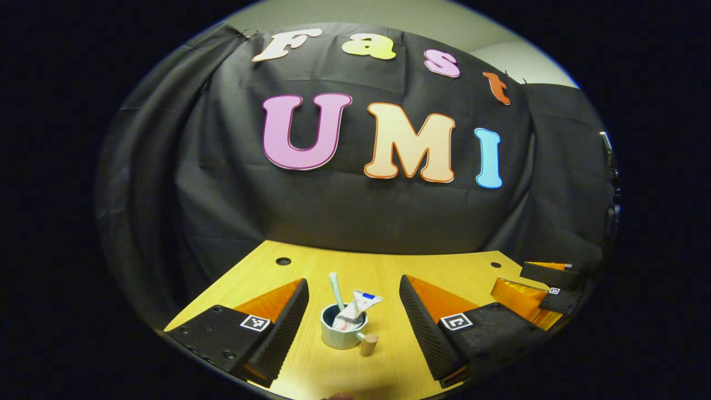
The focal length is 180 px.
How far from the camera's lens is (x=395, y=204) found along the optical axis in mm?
611

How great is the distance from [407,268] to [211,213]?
0.799 meters

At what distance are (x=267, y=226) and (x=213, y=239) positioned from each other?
11.22 inches

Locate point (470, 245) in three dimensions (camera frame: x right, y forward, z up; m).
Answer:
(0.521, 0.657, -0.210)

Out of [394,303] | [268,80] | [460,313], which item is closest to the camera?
[460,313]

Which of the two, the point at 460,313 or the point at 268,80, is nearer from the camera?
the point at 460,313

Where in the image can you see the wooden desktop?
(383, 364)

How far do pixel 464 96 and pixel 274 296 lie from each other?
0.876 metres

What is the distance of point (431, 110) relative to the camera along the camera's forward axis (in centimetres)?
52.4

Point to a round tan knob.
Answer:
[368, 344]

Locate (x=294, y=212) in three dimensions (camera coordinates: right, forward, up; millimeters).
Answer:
(-221, 625, -35)

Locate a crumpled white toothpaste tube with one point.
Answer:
(359, 306)

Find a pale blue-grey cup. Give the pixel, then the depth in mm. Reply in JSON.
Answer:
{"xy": [340, 335], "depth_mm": 206}

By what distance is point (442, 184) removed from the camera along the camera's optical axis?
0.586m

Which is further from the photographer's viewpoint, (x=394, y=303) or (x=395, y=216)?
(x=395, y=216)

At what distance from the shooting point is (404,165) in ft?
1.871

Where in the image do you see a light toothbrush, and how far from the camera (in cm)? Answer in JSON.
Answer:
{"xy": [336, 288], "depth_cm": 26.5}

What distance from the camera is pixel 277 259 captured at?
543mm

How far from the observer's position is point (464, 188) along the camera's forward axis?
58.6cm

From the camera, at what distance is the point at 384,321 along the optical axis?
31.7cm

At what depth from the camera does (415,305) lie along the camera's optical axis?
0.095 metres

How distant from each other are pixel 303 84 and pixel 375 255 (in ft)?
2.555
